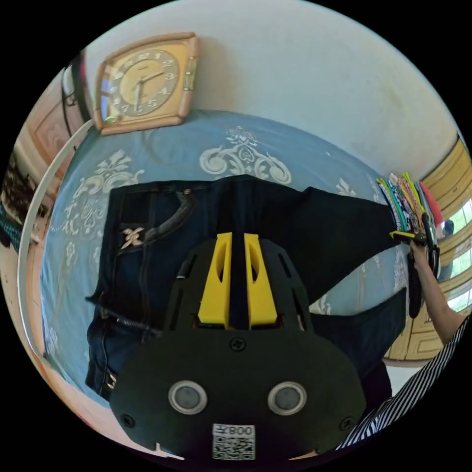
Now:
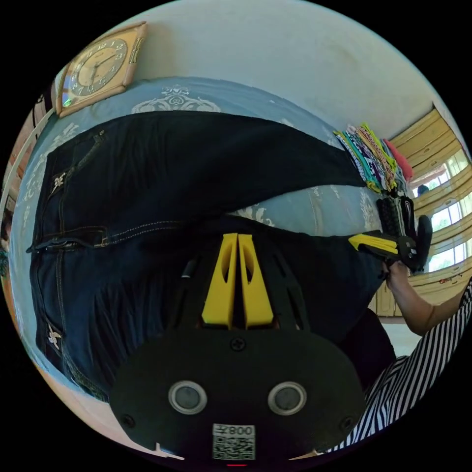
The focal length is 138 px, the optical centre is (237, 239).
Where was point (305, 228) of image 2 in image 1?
[350, 308]
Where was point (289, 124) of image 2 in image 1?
[345, 186]
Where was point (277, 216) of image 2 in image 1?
[334, 302]
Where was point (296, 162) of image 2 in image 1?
[352, 241]
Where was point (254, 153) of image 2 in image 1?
[324, 239]
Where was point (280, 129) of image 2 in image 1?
[341, 199]
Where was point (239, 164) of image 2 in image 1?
[313, 256]
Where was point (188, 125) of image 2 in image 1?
[269, 203]
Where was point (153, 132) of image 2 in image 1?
[236, 210]
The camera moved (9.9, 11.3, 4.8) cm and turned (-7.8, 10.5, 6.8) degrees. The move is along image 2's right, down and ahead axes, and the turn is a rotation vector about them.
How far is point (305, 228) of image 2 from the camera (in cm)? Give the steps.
Match in image 1: (350, 308)
Lens distortion: too large to triangulate
Estimated depth ≈ 24.7 cm
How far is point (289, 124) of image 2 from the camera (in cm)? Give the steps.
Match in image 1: (345, 186)
Lens distortion: too large to triangulate
Estimated depth ≈ 34.3 cm
